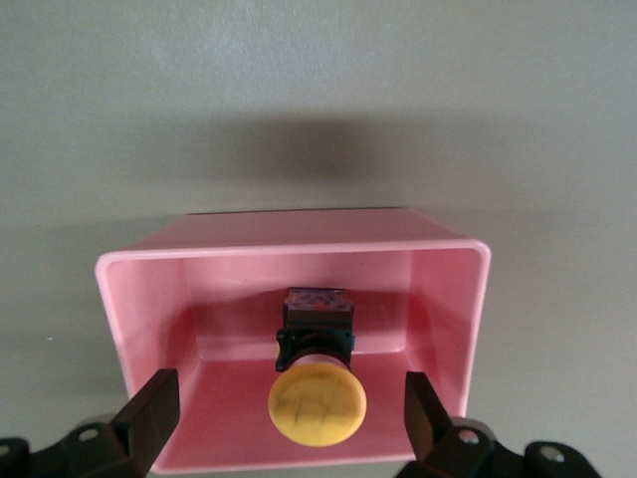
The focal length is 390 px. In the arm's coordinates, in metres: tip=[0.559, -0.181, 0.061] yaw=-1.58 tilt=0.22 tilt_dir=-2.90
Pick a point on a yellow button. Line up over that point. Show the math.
Yellow button: pixel (317, 403)
Spot straight below the gripper: (295, 380)
Offset right in the image ~ 0.008 m
Offset up in the image ~ 0.002 m
Image right, in the arm's axes = (cos(yaw), sin(yaw)) = (cos(-1.58), sin(-1.58)) = (-0.009, -1.000)
Image up, in the arm's axes = (-sin(yaw), cos(yaw)) = (1.000, -0.009)
Move = offset right * image right + offset up * image up = 0.008 * (-0.009, -1.000) + 0.002 * (1.000, -0.009) = (0.002, -0.008) m
New position = tip + move = (0.559, -0.181) + (0.002, -0.008) = (0.561, -0.189) m
Length of the move = sqrt(0.002**2 + (-0.008)**2) = 0.008 m
Lined up to begin with (within 0.02 m)? 0.008 < 0.02, so yes
